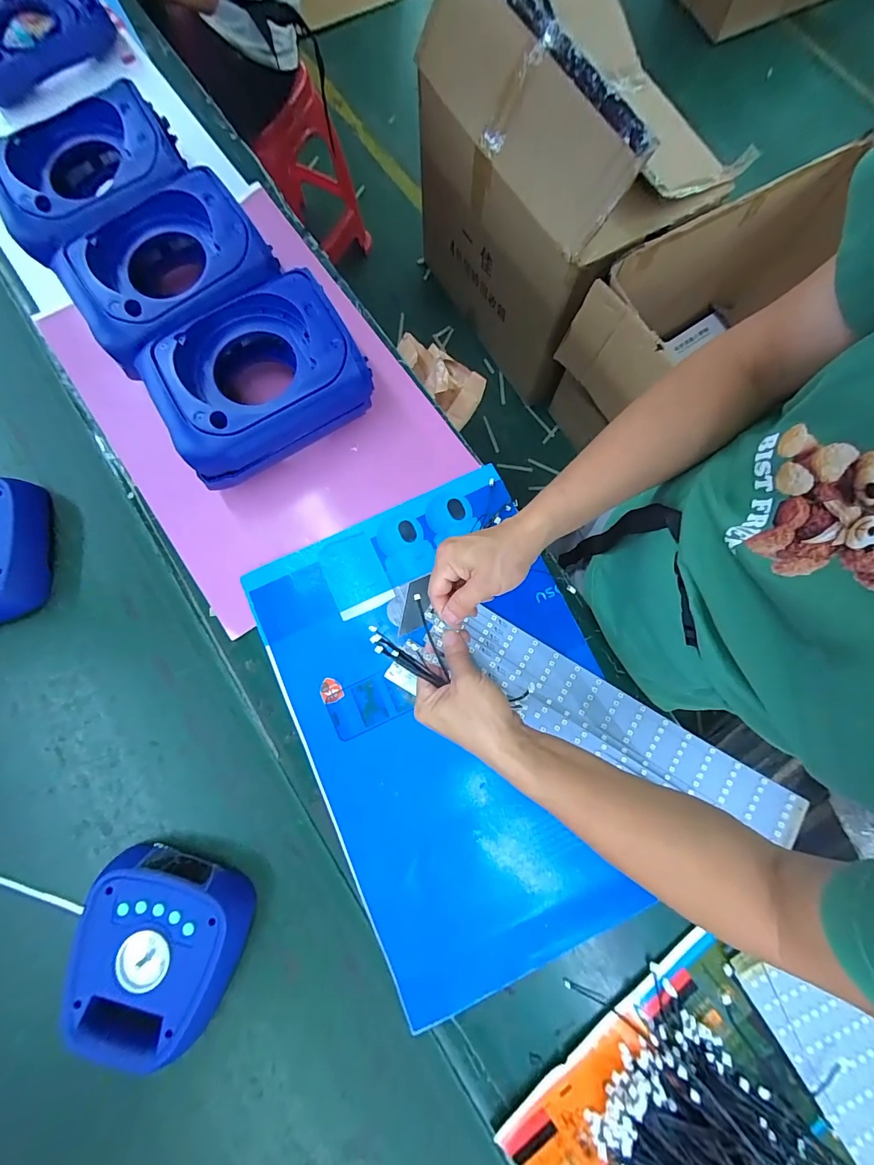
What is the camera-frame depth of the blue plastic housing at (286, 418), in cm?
49.0
